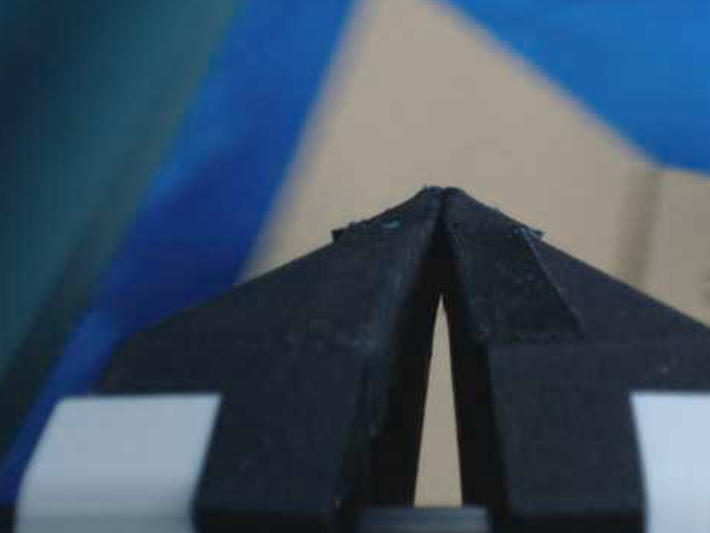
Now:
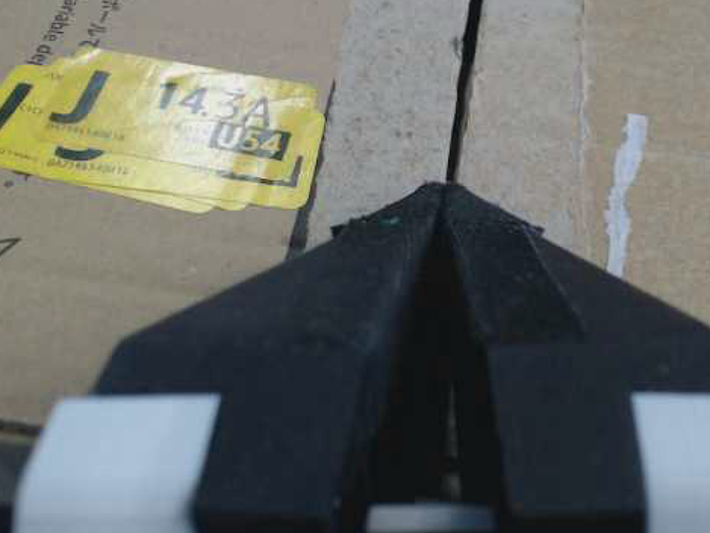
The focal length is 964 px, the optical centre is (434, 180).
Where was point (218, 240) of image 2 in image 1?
out of view
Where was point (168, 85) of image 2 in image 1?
out of view
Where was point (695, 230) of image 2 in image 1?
out of view
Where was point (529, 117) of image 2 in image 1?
out of view
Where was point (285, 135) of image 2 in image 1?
out of view
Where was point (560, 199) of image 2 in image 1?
out of view
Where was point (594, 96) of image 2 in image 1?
out of view
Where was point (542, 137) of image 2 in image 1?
out of view
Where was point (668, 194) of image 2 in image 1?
out of view
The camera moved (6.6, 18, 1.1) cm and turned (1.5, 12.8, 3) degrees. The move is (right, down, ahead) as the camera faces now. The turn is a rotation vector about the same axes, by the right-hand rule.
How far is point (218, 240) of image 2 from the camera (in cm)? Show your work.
Same point in image 1: out of view, so can't triangulate
Estimated depth ≈ 16.9 cm
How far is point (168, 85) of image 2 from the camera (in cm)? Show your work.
Same point in image 1: out of view, so can't triangulate
Estimated depth ≈ 18.1 cm
